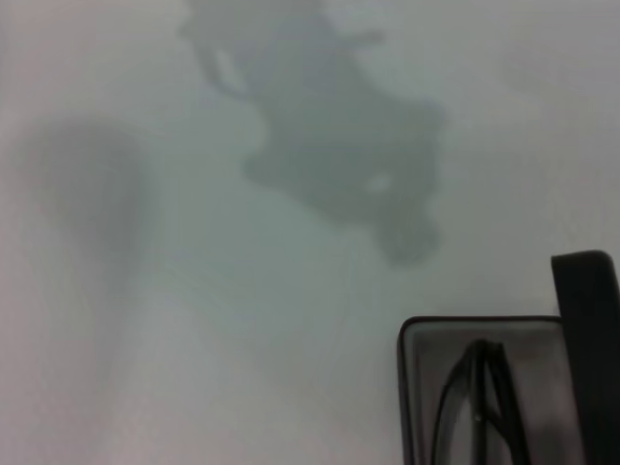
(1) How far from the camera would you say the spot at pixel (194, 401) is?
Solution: 26.4 centimeters
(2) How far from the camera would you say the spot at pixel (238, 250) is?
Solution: 29.1 centimeters
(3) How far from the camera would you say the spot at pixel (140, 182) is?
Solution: 30.5 centimeters
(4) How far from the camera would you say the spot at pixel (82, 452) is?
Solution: 25.5 centimeters
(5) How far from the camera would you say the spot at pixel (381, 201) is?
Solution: 30.3 centimeters
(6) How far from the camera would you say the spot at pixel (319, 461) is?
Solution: 25.5 centimeters
